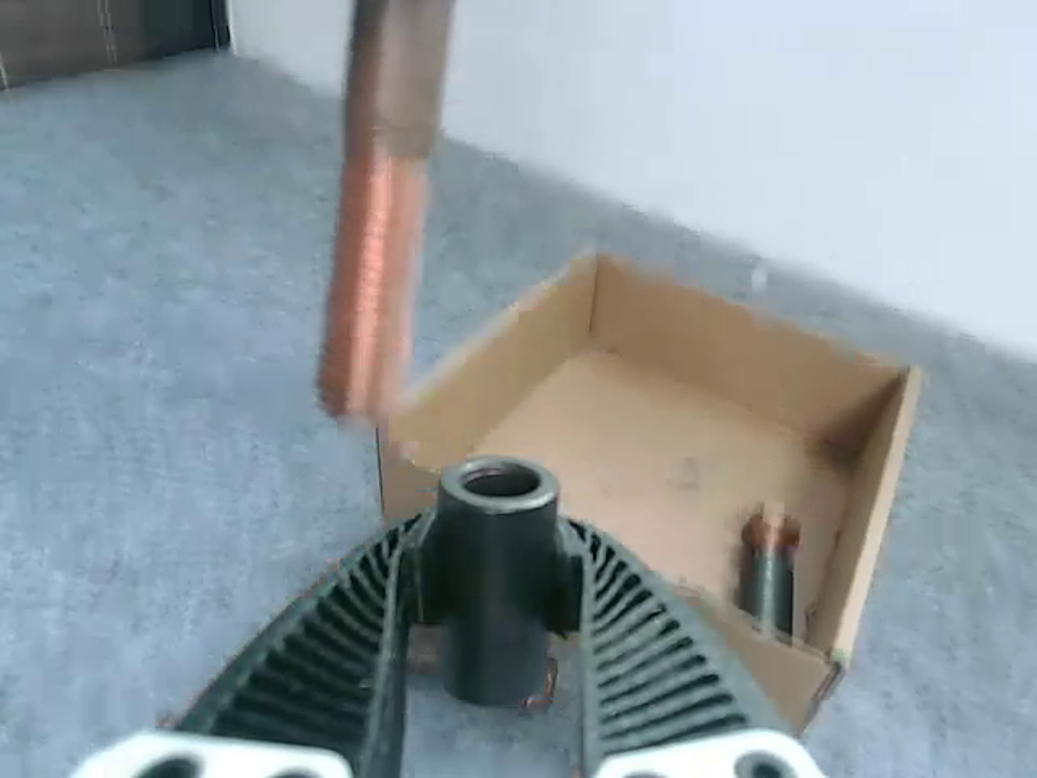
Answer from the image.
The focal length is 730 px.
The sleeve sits 106 millimetres from the camera.
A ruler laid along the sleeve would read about 39 millimetres.
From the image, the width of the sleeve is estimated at 23 millimetres.
